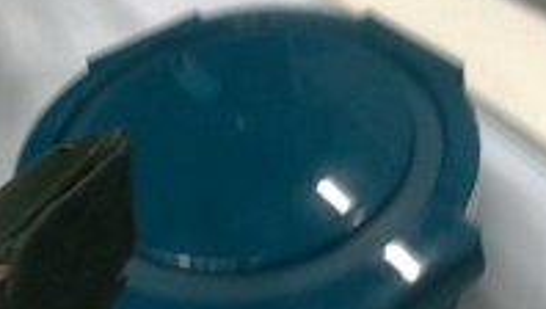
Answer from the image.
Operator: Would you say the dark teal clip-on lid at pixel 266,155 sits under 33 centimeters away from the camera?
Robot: yes
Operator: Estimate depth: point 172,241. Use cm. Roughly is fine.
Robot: around 16 centimeters
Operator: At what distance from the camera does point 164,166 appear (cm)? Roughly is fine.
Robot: around 18 centimeters
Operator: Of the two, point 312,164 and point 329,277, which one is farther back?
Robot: point 312,164
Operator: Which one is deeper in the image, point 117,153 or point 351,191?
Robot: point 351,191
